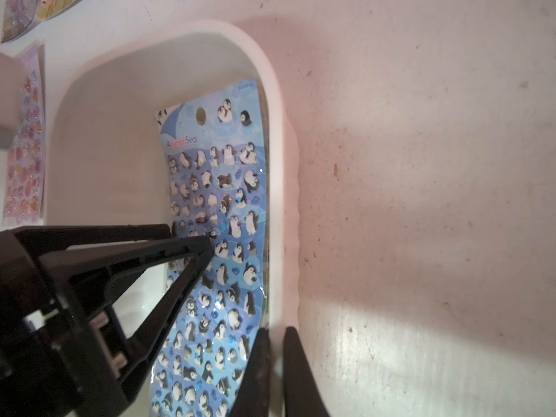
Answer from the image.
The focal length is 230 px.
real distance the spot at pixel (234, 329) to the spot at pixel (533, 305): 15.9 cm
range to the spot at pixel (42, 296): 9.6 cm
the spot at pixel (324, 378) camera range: 14.5 cm
